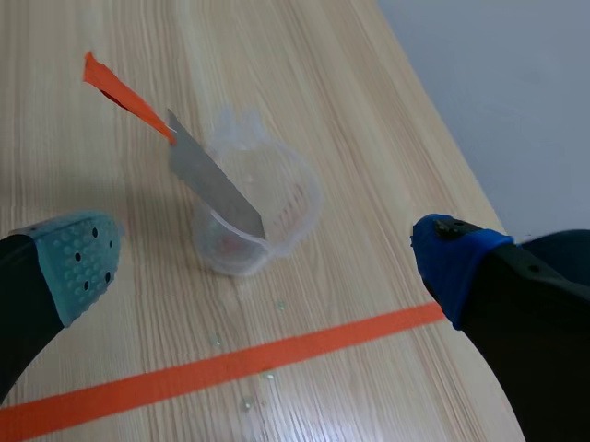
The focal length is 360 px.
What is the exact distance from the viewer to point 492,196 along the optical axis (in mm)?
1046

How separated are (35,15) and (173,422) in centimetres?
40.2

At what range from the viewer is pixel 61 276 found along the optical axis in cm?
8.6

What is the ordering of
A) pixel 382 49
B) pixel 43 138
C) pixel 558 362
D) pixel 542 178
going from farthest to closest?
pixel 542 178 → pixel 382 49 → pixel 43 138 → pixel 558 362

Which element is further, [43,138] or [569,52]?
[569,52]

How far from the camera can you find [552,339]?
67 mm

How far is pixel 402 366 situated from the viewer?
13.38 inches

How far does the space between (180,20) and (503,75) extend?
0.70 m

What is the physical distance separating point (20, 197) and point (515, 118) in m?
0.96

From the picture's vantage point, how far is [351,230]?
1.295 ft

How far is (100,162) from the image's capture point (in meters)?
0.31

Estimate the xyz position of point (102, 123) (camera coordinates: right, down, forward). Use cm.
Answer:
(-18.2, -8.8, 33.0)

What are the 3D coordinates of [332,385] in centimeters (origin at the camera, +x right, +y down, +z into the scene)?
(2.7, 14.0, 30.1)

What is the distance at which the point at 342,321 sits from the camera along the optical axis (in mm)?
335

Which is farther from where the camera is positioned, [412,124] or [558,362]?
[412,124]

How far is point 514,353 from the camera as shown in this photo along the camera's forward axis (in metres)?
0.08

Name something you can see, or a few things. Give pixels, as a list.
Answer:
- clear measuring cup (277, 197)
- metal strip (214, 184)

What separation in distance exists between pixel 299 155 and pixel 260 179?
65mm
